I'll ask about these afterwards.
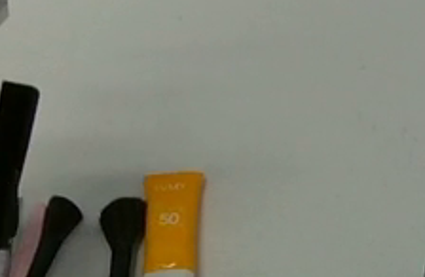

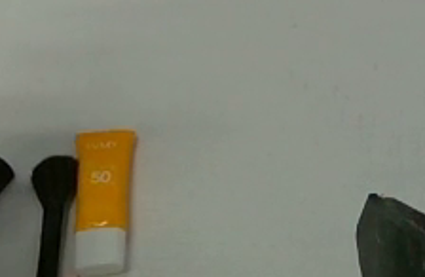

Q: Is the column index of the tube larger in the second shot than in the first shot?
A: No.
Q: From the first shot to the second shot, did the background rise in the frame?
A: Yes.
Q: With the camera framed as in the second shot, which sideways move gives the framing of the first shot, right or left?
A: Left.
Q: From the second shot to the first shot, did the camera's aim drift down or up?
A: Up.
